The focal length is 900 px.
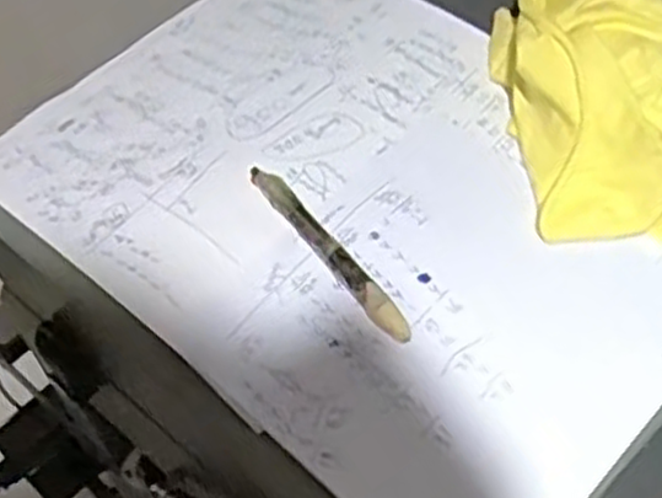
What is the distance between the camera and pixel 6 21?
4.745 feet

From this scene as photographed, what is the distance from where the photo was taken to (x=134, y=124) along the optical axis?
0.572m

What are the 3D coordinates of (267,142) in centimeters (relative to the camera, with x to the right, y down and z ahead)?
(-3.9, -6.5, 55.0)

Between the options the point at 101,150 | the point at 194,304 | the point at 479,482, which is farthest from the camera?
the point at 101,150

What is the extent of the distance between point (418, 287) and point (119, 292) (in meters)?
0.162

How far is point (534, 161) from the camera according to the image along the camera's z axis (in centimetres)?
52.8

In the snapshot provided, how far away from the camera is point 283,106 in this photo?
0.570 meters

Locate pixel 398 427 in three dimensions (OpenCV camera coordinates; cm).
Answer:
(3.3, 8.7, 43.6)

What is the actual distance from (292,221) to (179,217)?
6.8 centimetres

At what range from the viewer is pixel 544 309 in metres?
0.480

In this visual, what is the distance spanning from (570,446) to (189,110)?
1.006 feet

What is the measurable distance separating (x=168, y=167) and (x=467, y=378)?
0.717 feet

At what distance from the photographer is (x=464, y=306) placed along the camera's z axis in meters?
0.479

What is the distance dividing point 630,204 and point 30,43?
124.4cm

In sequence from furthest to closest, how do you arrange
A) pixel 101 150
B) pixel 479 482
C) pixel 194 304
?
pixel 101 150 > pixel 194 304 > pixel 479 482

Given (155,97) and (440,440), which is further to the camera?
(155,97)

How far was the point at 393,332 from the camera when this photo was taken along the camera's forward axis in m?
0.461

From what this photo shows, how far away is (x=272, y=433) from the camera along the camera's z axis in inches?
17.21

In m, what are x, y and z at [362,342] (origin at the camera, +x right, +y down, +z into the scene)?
(0.016, 0.048, 0.461)

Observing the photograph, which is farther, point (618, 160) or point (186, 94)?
point (186, 94)

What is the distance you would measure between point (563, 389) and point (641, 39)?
0.690 ft

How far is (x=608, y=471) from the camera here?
44.0 centimetres

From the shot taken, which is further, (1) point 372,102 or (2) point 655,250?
(1) point 372,102
